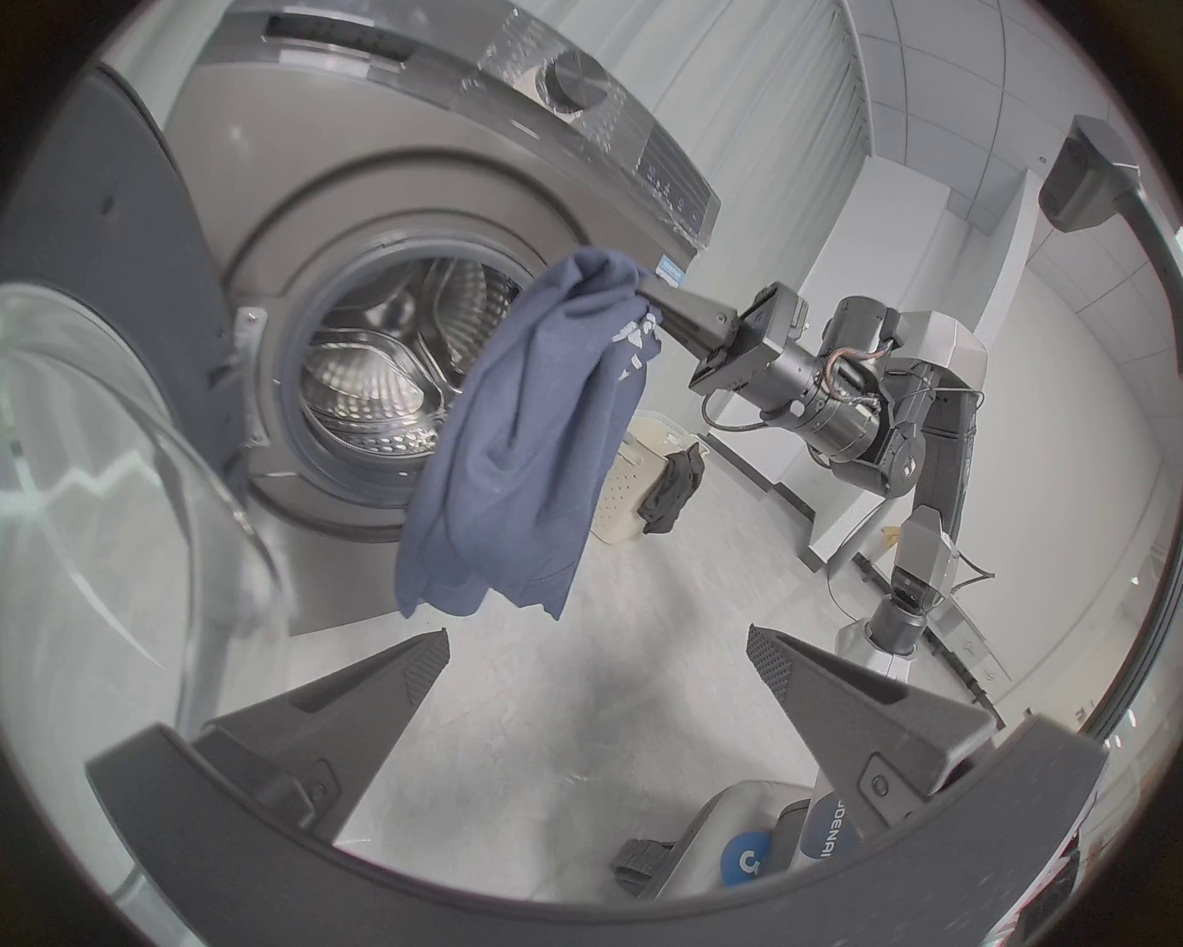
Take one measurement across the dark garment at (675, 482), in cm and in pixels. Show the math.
Physical span ≈ 32.0 cm
Endpoints: (648, 532), (698, 444)
Apparent span = √((698 - 648)² + (532 - 444)²) = 101 px
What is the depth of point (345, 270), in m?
0.185
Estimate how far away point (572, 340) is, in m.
0.176
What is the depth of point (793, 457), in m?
2.187
